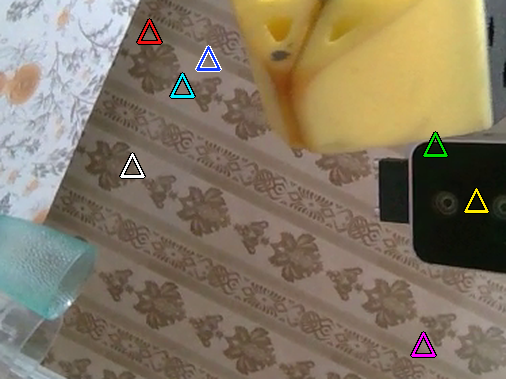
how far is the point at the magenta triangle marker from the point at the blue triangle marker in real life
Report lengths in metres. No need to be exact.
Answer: About 0.46 metres.
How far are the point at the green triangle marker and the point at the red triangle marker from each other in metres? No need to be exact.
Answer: About 0.59 metres.
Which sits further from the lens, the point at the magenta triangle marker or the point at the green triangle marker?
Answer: The point at the magenta triangle marker.
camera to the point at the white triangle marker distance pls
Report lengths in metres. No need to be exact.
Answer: About 0.72 metres.
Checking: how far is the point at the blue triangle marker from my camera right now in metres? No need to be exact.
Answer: About 0.68 metres.
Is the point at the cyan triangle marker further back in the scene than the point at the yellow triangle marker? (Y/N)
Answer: Y.
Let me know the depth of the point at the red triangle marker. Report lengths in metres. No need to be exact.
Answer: About 0.68 metres.
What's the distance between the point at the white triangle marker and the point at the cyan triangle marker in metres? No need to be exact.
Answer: About 0.13 metres.
